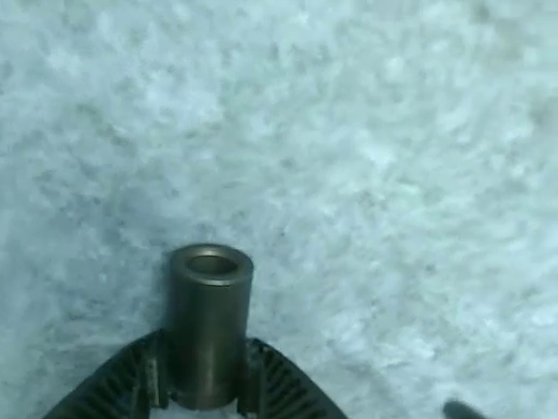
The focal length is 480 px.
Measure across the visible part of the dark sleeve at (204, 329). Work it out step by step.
True size ≈ 3.8 cm
Opposite edges: (196, 408), (213, 244)
Size in the image = √((213 − 196)² + (408 − 244)²) = 165 px
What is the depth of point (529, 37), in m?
0.089
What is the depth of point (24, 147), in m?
0.100
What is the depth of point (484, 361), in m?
0.118
